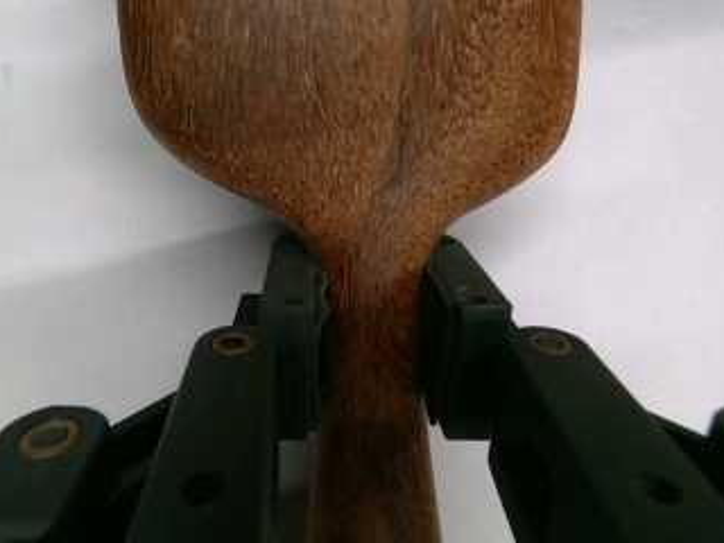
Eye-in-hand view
What is the true 3D distance from the spot at pixel [360, 145] to the surface at [718, 331] (centimetres)? Just the number.
Answer:
11.6
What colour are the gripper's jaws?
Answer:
Black or very dark
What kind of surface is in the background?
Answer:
A plain white surface
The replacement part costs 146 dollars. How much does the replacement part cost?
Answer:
The replacement part costs 146 dollars.
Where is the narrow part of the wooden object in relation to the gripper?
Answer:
It is between the gripper's two jaws.
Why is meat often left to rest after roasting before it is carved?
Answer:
Resting helps the meat keep more of its juices when it is cut.
